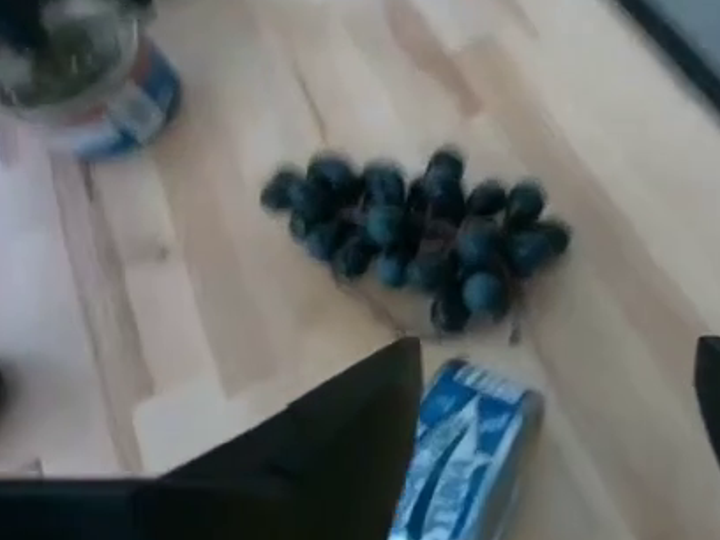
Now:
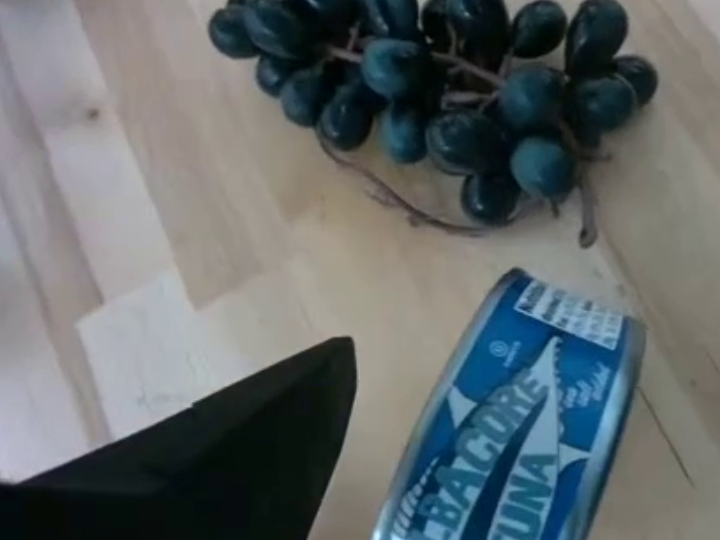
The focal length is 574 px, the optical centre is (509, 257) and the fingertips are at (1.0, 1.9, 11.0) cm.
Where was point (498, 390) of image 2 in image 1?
[439, 421]
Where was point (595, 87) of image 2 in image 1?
[523, 239]
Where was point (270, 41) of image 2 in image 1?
[304, 206]
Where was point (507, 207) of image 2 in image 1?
[463, 322]
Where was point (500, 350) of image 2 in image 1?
[442, 401]
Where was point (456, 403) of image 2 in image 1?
[418, 428]
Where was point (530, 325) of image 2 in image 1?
[462, 388]
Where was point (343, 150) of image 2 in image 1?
[348, 279]
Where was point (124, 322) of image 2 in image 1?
[170, 407]
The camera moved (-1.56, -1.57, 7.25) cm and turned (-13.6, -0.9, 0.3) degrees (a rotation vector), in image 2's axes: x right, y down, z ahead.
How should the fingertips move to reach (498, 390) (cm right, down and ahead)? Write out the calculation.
Match in image 1: (439, 421)
Lens distortion: small
Corrected for the turn = (439, 421) rotated by (13.6, 0.9, -0.3) degrees = (451, 281)
Disparity in y = 281 - 390 = -109 px
Pixels from centre = 281 - 257 = 24 px
Depth = (focal length * move down - pixels from centre * move ahead) / disparity = (574 * (-1.57) - 24 * 7.25) / (-109) = (-901.18 - 174) / (-109) = -1075.18 / (-109) = 9.9 cm
Right of the camera = (x - centre x) * depth / focal length = (498 - 509) * 9.9 / 574 = -0.2 cm
Down from the camera = (y - centre y) * depth / focal length = (390 - 257) * 9.9 / 574 = 2.3 cm
Offset = (right, down, depth) - fingertips = (-0.2, 2.3, 9.9) - (1.0, 1.9, 11.0) = (-1.2, 0.4, -1.1) cm
Would closing now pinch that exact spot? yes
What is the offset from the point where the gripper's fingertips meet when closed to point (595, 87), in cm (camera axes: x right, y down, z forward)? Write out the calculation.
Match in image 1: (523, 239)
Lens distortion: small
Corrected for the turn = (523, 239) rotated by (13.6, 0.9, -0.3) degrees = (532, 99)
Disparity in x = 532 - 595 = -63 px
Pixels from centre = 532 - 509 = 23 px
Depth = (focal length * move right - pixels from centre * move ahead) / disparity = (574 * (-1.56) - 23 * 7.25) / (-63) = (-895.44 - 166.75) / (-63) = -1062.19 / (-63) = 16.9 cm
Right of the camera = (x - centre x) * depth / focal length = (595 - 509) * 16.9 / 574 = 2.5 cm
Down from the camera = (y - centre y) * depth / focal length = (87 - 257) * 16.9 / 574 = -5.0 cm
Offset = (right, down, depth) - fingertips = (2.5, -5.0, 16.9) - (1.0, 1.9, 11.0) = (1.5, -6.9, 5.9) cm
Would closing now pinch that exact spot? no
